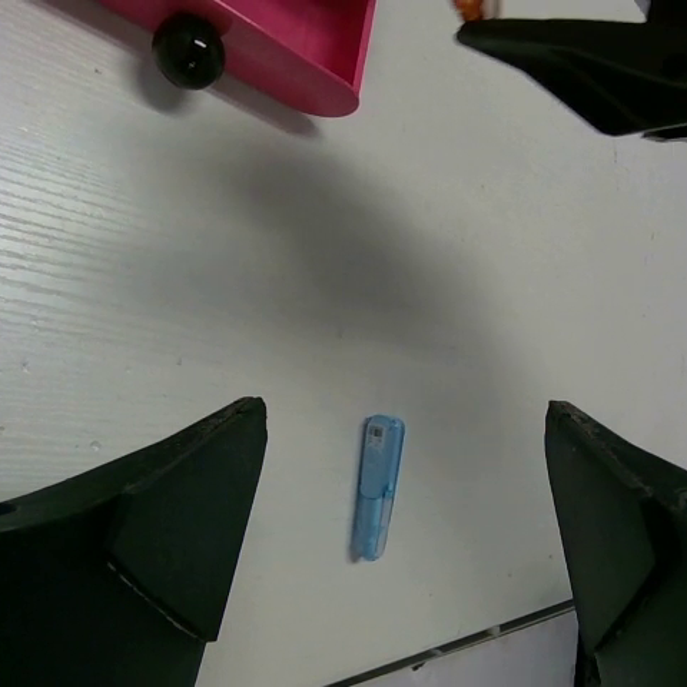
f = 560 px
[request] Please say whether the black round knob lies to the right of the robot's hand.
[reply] No.
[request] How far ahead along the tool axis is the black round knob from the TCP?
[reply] Roughly 0.173 metres.
